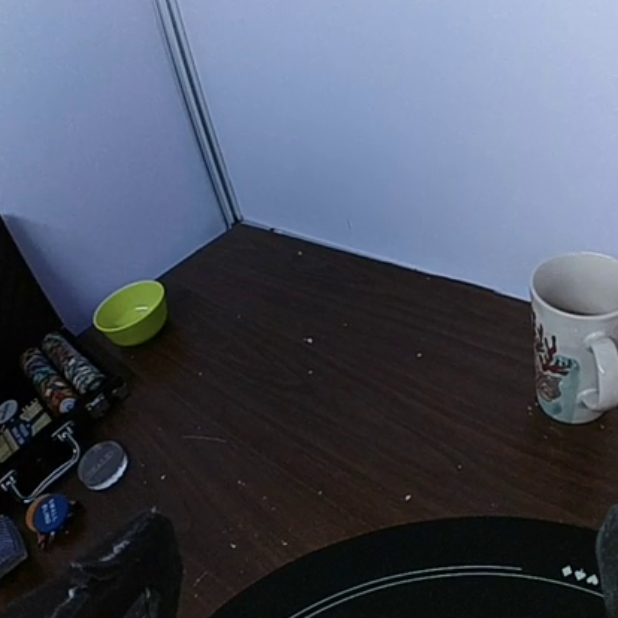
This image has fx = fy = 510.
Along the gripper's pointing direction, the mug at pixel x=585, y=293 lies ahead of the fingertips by 0.316 m.
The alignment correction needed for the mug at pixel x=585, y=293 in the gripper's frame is 0.177 m to the right and 0.095 m down.
